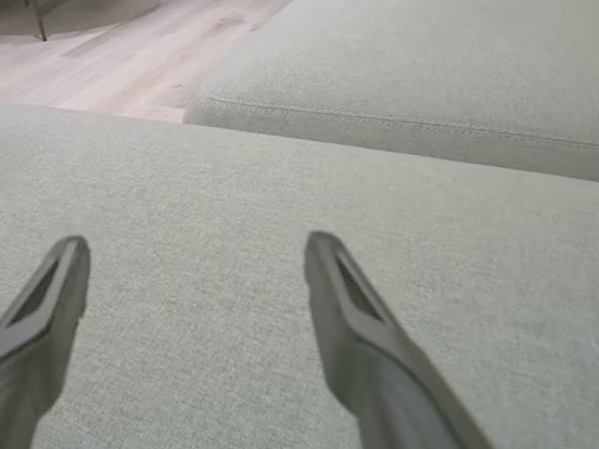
Operator: How far from the camera would you say point x=456, y=48 is? Tell me briefly.
Robot: About 68.0 centimeters.
Operator: What's the depth of point x=142, y=392 in this frame? Tell me briefly.
Robot: 24.4 centimeters, roughly.
Operator: For this image, is the camera closer to point x=585, y=310 or not, when compared with point x=404, y=445? Yes or no?
Robot: no
Operator: How much further from the camera does point x=498, y=38 appear to be than point x=99, y=136? Tell me briefly.
Robot: About 22.2 centimeters further away.
